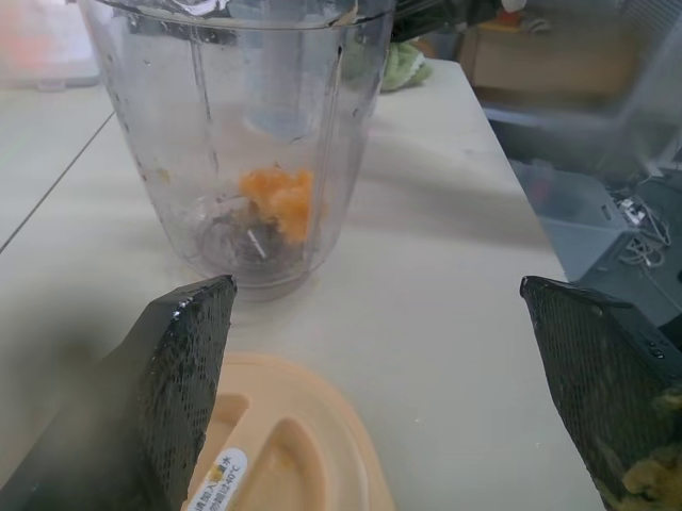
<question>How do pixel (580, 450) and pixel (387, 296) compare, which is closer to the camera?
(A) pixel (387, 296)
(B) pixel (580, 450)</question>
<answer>B</answer>
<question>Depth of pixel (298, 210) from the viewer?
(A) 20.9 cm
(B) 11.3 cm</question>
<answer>A</answer>
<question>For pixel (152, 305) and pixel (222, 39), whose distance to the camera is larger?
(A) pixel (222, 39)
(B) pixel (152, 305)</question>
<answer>A</answer>
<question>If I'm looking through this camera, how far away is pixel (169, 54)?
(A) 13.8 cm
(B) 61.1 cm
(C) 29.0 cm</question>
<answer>A</answer>
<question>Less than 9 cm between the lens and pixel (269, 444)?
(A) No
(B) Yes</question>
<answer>A</answer>
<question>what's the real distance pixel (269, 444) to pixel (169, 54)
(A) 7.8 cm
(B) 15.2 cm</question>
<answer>B</answer>
